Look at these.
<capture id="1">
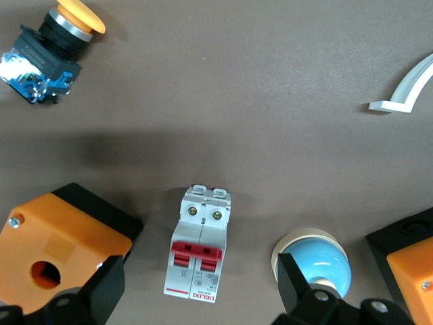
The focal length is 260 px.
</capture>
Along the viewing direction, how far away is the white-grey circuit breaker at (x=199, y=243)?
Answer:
The depth is 6.6 inches.
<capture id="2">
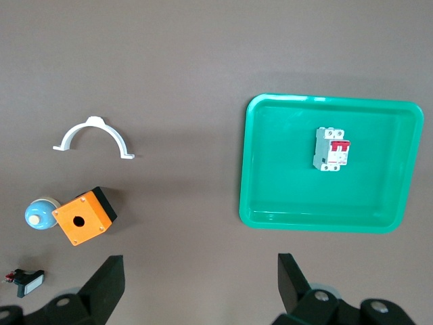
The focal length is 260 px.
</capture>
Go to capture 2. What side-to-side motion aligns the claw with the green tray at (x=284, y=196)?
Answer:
It's 6.0 inches to the right.
